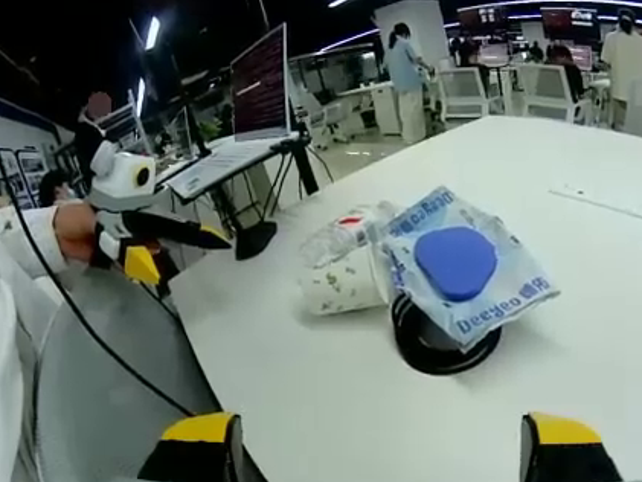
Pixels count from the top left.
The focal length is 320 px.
Of the point at (447, 403) and the point at (336, 150), the camera is closer to the point at (447, 403).
The point at (600, 354) sits 18.5 cm from the camera.
The camera sees the point at (392, 144) at a depth of 381.2 cm.
